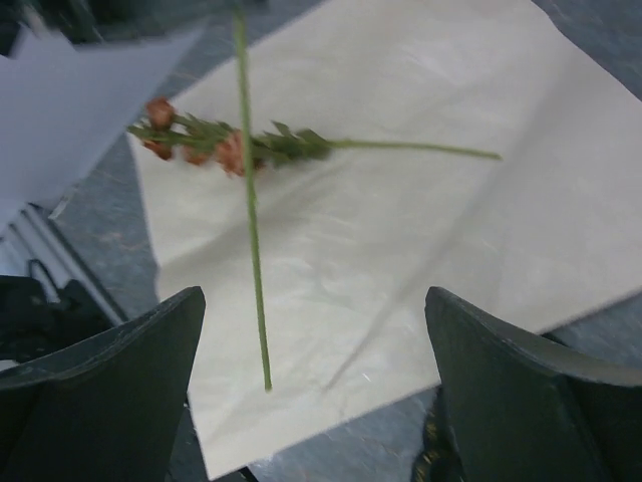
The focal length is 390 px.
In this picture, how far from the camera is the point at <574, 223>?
Its depth is about 0.37m.
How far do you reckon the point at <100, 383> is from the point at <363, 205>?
Looks like 0.39m.
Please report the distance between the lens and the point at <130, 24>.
Depth: 0.19m.
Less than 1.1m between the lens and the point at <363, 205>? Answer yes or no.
Yes
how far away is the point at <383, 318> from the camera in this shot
About 0.40m.
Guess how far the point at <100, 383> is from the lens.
0.08m.
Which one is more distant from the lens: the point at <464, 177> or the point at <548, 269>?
Farther: the point at <464, 177>
